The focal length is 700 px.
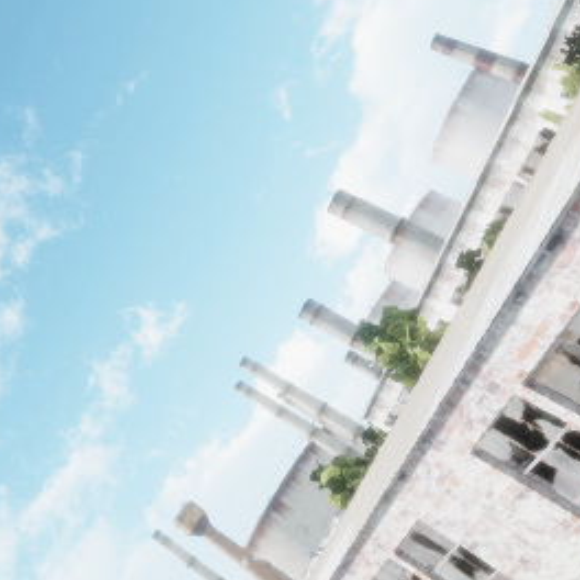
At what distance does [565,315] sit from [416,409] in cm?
671

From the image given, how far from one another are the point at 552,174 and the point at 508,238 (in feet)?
7.99

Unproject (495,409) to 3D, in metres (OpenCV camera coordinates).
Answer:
(2.84, 1.77, 11.09)

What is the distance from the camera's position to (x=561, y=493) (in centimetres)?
1181

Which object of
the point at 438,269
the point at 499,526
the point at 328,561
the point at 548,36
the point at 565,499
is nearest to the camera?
the point at 565,499

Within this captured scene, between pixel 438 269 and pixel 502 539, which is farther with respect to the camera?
pixel 438 269

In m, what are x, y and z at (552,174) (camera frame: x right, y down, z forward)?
(3.66, -1.67, 11.34)

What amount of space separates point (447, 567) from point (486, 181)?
82.9 ft

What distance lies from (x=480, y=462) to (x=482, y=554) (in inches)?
100

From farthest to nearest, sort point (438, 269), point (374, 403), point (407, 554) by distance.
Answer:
point (374, 403)
point (438, 269)
point (407, 554)

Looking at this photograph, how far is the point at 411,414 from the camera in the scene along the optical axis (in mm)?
16472

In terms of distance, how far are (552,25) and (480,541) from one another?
114 feet

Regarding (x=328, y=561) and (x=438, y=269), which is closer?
(x=328, y=561)

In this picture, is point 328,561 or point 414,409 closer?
point 414,409

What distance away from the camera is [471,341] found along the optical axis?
11151mm

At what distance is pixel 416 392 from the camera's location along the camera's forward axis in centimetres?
1894

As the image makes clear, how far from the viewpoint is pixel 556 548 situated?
40.3ft

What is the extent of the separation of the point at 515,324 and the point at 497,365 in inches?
33.9

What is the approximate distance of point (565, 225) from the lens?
8.73m

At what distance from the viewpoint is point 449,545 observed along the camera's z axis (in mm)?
31397

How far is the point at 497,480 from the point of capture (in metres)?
12.0

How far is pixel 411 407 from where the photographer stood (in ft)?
57.8

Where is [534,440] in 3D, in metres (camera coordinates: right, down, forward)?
(8.78, 5.74, 28.88)
